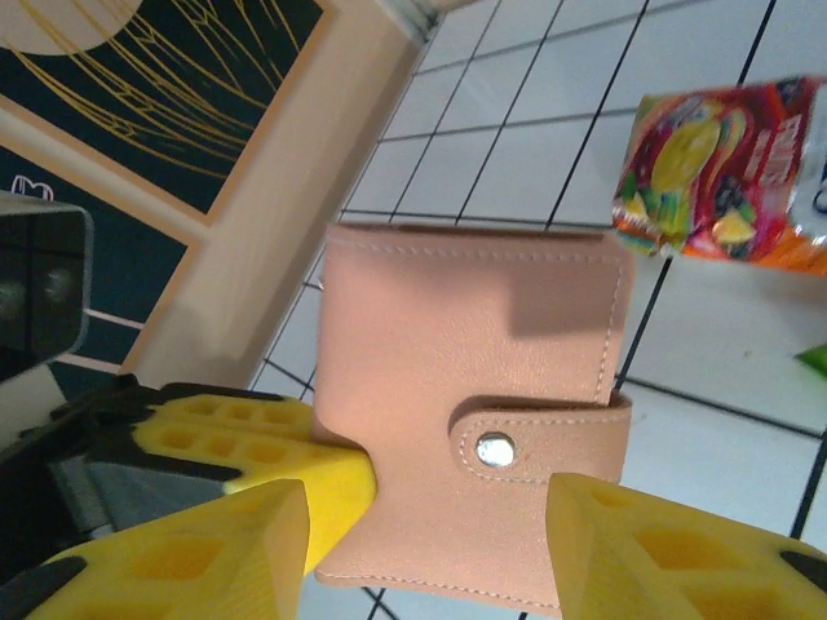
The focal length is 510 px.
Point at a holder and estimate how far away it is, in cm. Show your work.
Location: (472, 388)
Edge pixels: (315, 413), (628, 428)
Apparent size = √((628 − 315)² + (428 − 413)²) = 313 px
Physical size ≈ 7.9 cm
Depth = focal length × physical size / apparent size = 510 × 7.9 / 313 = 12.9 cm
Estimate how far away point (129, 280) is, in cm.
57.2
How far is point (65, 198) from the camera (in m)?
0.52
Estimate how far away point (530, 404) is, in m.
0.13
